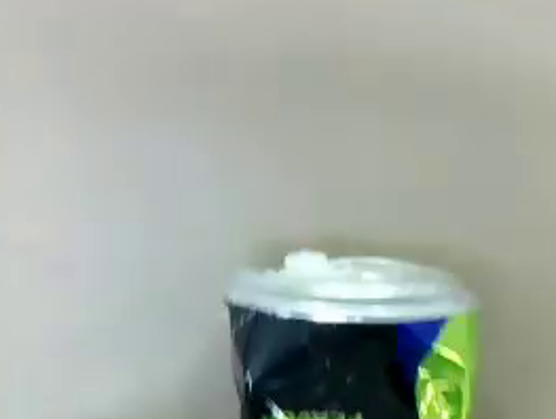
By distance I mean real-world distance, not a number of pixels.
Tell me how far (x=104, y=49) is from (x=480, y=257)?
11.3cm

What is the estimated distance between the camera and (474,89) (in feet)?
0.656

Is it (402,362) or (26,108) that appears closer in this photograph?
(402,362)

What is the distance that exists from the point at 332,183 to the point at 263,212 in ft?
0.064

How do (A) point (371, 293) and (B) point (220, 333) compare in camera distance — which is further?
(B) point (220, 333)

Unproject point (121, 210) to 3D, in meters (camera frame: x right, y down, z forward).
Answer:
(-0.040, 0.000, 0.196)

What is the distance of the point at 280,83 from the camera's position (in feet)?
0.648

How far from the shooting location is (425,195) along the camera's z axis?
199mm

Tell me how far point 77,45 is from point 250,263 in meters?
0.073

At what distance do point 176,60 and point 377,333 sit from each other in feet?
0.306

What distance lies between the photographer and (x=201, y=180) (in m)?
0.197

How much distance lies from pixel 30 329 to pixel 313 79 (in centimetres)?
9.9

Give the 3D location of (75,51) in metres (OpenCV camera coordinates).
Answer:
(-0.053, -0.043, 0.195)

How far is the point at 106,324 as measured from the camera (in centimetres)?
19.6

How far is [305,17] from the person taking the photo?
198 millimetres

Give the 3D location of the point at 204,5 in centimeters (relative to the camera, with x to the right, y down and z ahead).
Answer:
(-1.9, -5.4, 19.7)

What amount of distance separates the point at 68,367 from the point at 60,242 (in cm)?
3.3

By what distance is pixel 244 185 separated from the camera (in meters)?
0.197

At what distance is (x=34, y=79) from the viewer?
19.5 centimetres

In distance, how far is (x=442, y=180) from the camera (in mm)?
199
